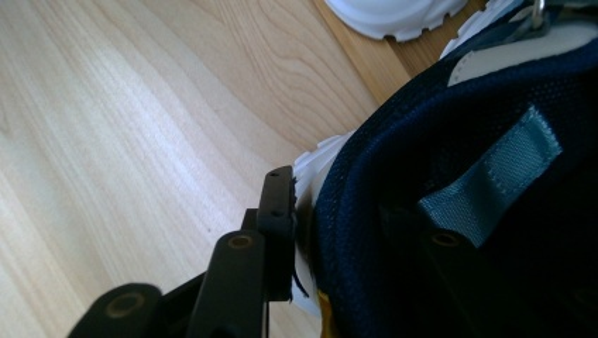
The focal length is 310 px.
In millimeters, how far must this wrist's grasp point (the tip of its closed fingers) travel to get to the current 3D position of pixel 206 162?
82

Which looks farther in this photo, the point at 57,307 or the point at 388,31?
the point at 57,307

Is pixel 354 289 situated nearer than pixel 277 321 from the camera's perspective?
Yes

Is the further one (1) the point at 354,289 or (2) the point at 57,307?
(2) the point at 57,307

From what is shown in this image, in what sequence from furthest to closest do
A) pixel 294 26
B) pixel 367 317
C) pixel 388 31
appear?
1. pixel 294 26
2. pixel 388 31
3. pixel 367 317

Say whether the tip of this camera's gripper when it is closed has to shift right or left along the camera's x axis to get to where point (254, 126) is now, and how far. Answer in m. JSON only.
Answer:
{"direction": "left", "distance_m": 0.033}

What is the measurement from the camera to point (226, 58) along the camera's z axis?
167mm

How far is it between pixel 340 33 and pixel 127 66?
0.118m

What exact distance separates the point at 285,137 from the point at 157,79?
3.07 inches

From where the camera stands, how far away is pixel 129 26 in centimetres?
16.9

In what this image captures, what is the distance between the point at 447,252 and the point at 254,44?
14.6 cm

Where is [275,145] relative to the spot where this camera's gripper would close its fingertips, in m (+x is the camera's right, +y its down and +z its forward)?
(-0.021, -0.019, 0.055)

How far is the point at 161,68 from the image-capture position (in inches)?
6.63

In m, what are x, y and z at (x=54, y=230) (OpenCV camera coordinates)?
(-0.137, 0.035, 0.171)

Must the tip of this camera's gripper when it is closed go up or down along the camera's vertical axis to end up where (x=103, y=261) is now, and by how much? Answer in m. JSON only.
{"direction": "down", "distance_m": 0.045}

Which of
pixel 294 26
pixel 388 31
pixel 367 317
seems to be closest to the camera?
pixel 367 317

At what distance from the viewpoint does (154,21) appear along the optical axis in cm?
16.8

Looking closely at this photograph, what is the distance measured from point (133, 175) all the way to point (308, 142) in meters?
0.098

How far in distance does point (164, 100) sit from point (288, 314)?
0.446ft

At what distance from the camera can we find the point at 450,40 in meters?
0.154

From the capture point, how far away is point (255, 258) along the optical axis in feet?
0.208

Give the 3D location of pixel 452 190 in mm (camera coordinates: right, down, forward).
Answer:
(39, 6, 78)

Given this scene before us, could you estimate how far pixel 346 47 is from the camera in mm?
160

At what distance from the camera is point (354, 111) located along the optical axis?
0.542ft

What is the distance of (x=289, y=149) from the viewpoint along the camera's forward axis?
167mm

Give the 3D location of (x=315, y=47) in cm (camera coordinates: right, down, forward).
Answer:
(0.9, -6.6, 16.6)

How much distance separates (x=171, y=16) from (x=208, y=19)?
2.1cm
